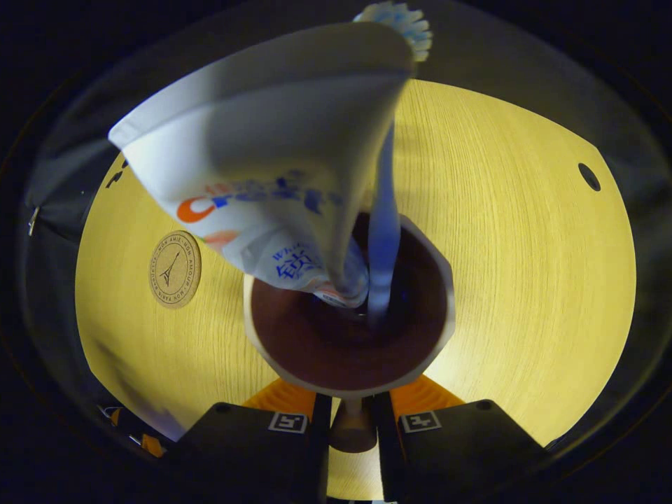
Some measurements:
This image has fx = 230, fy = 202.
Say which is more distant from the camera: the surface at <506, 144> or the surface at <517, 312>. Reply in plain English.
The surface at <506, 144> is more distant.
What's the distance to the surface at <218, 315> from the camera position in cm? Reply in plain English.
19 cm.
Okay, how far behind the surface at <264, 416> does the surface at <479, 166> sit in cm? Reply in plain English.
About 12 cm further away.
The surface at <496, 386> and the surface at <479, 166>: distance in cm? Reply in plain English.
About 25 cm.
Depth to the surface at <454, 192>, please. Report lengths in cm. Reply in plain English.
18 cm.
